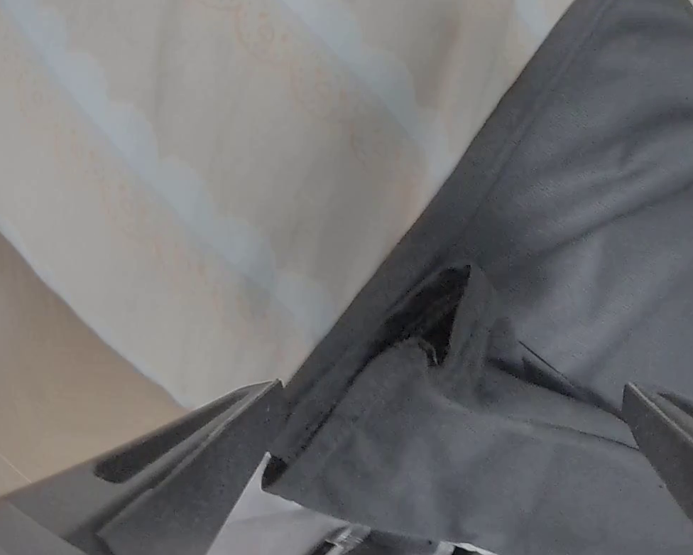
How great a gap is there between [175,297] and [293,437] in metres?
0.069

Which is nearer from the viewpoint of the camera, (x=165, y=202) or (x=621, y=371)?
(x=165, y=202)

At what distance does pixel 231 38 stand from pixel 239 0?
0.047 ft

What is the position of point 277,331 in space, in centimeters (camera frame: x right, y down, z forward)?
(-2.6, 2.0, 14.4)

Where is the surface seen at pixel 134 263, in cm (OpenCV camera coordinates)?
(-8.0, -0.3, 13.6)

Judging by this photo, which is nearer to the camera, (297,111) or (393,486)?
(297,111)

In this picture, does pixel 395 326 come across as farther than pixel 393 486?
No

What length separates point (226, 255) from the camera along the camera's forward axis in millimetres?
134

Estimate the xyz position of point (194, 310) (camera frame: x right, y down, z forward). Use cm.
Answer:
(-5.7, 1.3, 14.1)

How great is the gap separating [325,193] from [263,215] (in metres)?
0.023

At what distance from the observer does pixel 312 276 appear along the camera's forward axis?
0.451 feet

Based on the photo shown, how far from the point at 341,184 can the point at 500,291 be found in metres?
0.074

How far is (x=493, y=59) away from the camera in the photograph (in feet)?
0.379

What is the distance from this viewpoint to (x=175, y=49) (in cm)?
11.3

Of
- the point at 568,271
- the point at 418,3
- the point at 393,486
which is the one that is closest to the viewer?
the point at 418,3

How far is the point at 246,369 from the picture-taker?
0.149m

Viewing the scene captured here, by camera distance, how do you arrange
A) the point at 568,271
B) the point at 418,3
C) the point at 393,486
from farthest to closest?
1. the point at 393,486
2. the point at 568,271
3. the point at 418,3

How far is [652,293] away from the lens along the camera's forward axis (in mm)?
141

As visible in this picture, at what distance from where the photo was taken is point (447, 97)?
12.0cm

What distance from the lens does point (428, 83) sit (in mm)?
118

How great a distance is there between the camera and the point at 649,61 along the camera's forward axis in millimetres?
109

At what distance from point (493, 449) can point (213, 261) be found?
145 millimetres
